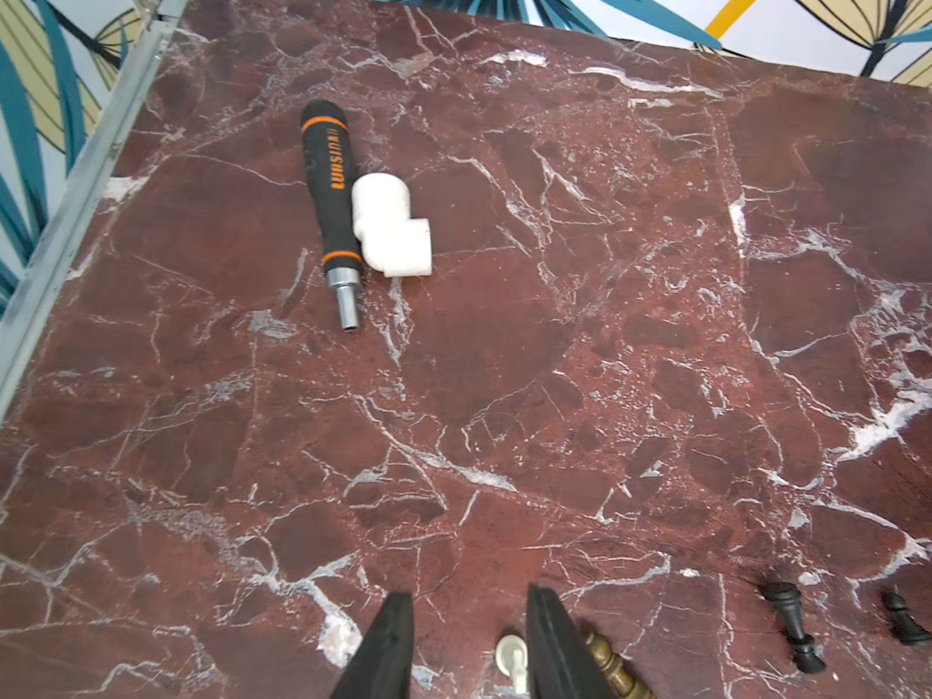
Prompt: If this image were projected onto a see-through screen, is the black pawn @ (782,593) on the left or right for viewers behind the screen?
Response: left

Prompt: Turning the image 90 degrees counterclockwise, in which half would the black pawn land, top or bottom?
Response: top

